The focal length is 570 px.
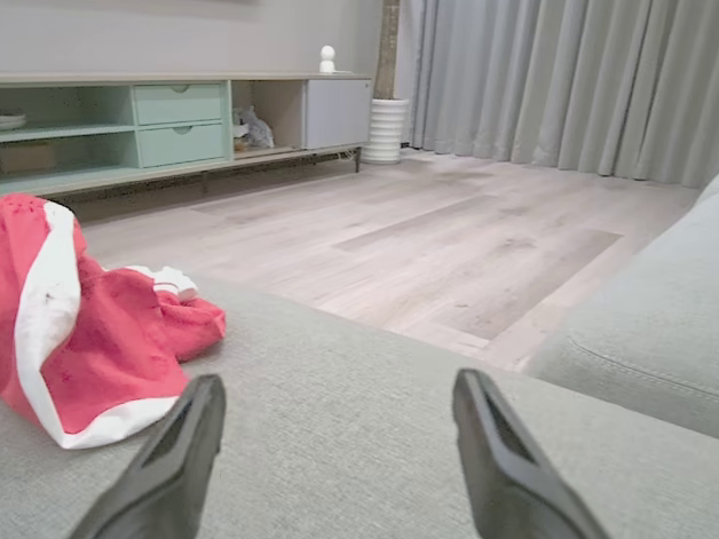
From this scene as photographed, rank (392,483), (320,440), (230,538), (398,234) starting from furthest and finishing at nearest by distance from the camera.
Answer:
(398,234), (320,440), (392,483), (230,538)

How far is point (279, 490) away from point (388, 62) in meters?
3.430

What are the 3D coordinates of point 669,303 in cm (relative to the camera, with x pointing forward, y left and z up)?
(61.9, -33.1, -3.8)

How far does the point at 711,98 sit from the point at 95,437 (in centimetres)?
362.1

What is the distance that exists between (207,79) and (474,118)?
2.143 meters

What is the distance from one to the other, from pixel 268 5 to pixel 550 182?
5.664 feet

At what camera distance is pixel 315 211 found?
2.387m

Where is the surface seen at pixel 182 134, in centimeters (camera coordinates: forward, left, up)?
(226.0, 69.2, 52.3)

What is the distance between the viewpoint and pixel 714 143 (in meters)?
3.185

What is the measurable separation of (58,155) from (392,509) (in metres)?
2.351

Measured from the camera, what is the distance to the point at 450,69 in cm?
395.3

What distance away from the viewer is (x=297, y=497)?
266 millimetres

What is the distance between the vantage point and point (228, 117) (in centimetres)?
240.6

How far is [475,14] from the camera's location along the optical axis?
3.787 meters

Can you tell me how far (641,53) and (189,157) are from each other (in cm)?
253.3

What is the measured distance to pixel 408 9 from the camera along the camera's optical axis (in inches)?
153.47

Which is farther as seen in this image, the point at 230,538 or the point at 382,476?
the point at 382,476

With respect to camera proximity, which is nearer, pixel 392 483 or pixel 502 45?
pixel 392 483

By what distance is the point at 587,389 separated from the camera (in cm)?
55.1

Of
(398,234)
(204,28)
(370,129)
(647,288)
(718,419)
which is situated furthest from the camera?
(370,129)

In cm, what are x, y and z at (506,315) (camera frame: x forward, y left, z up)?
(146.9, -37.7, -12.0)

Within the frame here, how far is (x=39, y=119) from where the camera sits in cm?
211.2

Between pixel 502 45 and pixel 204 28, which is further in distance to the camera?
pixel 502 45
